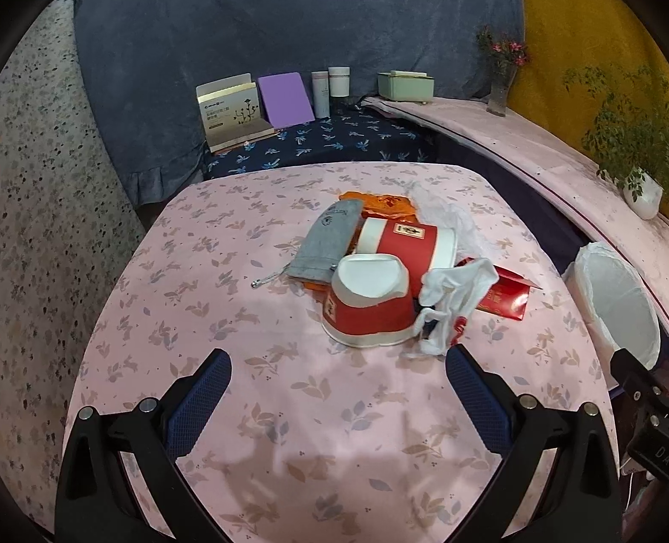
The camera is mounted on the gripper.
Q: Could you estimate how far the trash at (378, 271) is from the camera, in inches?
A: 7.6 in.
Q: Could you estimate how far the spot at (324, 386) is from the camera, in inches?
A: 8.5 in.
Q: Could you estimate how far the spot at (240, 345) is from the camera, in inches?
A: 9.6 in.
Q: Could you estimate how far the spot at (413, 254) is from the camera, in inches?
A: 8.6 in.
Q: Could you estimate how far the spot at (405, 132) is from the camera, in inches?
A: 29.4 in.
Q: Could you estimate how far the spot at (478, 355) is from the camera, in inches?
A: 8.7 in.
